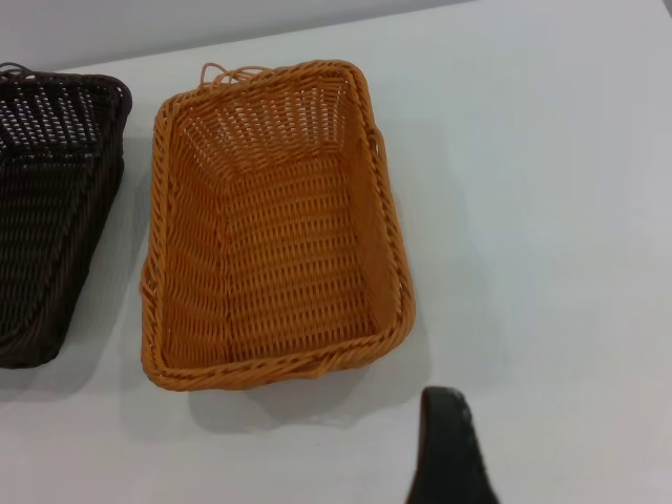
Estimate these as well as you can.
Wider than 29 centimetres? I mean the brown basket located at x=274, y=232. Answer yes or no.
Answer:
no
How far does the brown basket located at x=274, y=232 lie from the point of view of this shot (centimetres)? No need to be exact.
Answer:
57 centimetres
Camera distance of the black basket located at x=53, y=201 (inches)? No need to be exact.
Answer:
25 inches
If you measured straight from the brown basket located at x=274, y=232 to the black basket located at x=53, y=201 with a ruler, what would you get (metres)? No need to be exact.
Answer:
0.23 metres
